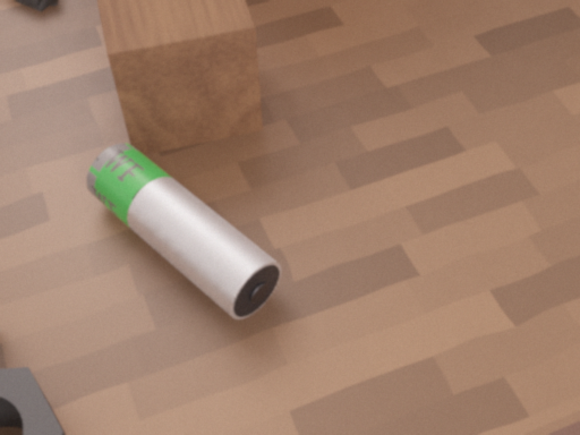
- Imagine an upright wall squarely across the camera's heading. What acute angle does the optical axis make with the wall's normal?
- 52°
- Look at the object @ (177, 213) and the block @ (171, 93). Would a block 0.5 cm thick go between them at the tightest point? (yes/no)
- yes
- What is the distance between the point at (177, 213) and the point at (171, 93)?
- 4.7 cm
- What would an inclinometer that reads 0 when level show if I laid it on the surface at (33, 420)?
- 0°
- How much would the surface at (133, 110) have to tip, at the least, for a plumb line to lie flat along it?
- 0°
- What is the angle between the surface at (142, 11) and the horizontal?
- 0°
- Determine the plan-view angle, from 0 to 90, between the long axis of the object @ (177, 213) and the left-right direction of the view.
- 45°
